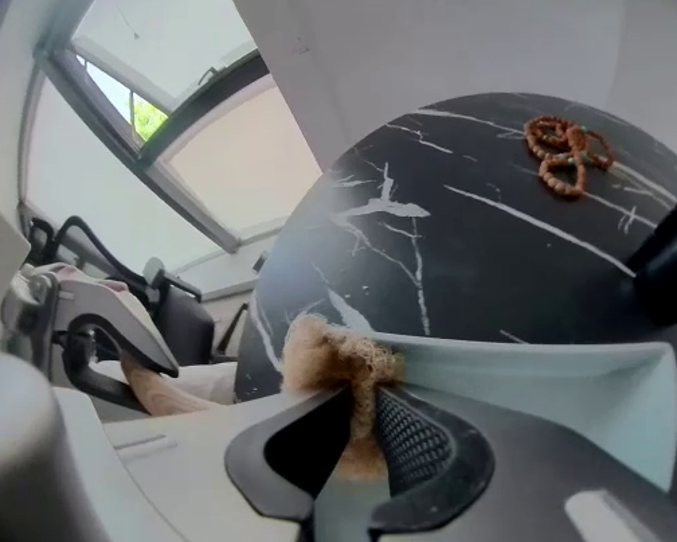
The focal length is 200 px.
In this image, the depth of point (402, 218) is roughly 16.3 cm.
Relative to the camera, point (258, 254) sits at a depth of 131.8 cm.
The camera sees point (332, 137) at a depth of 54.8 cm.
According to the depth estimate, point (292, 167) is 97.6 cm from the camera.
